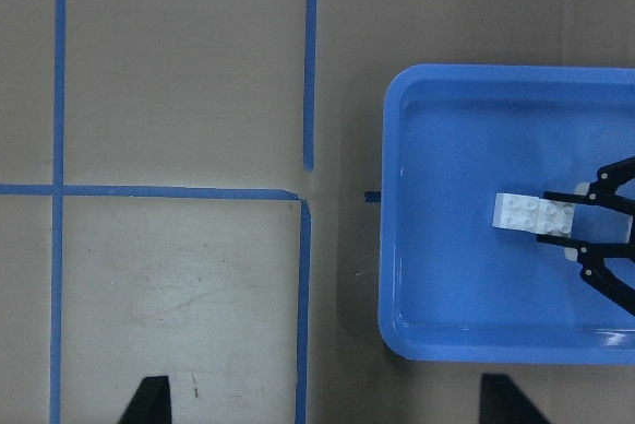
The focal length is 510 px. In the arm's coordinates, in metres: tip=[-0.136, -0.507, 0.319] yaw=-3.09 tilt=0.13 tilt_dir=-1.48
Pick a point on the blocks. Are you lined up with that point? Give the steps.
Blocks: at (534, 214)
Going straight down, the gripper lands at: (306, 262)
Offset right in the image ≈ 0.207 m
Offset up in the image ≈ 0.042 m
Image right, in the arm's axes = (cos(yaw), sin(yaw)) = (cos(-3.09), sin(-3.09)) = (-0.999, -0.052)
Image up, in the arm's axes = (-sin(yaw), cos(yaw)) = (0.052, -0.999)
Move = offset right × image right + offset up × image up = 0.207 × (-0.999, -0.052) + 0.042 × (0.052, -0.999) = (-0.205, -0.053) m
Target = tip + move = (-0.136, -0.507) + (-0.205, -0.053) = (-0.341, -0.560) m
Distance to move = √((-0.205)² + (-0.053)²) = 0.212 m
Lined up (within 0.02 m)? 0.212 ≥ 0.02, so no
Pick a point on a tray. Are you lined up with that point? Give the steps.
Tray: at (394, 261)
Going straight down, the gripper lands at: (306, 262)
Offset right in the image ≈ 0.078 m
Offset up in the image ≈ 0.003 m
Image right, in the arm's axes = (cos(yaw), sin(yaw)) = (cos(-3.09), sin(-3.09)) = (-0.999, -0.052)
Image up, in the arm's axes = (-sin(yaw), cos(yaw)) = (0.052, -0.999)
Move = offset right × image right + offset up × image up = 0.078 × (-0.999, -0.052) + 0.003 × (0.052, -0.999) = (-0.078, -0.007) m
Target = tip + move = (-0.136, -0.507) + (-0.078, -0.007) = (-0.214, -0.514) m
Distance to move = √((-0.078)² + (-0.007)²) = 0.078 m
Lined up (within 0.02 m)? 0.078 ≥ 0.02, so no
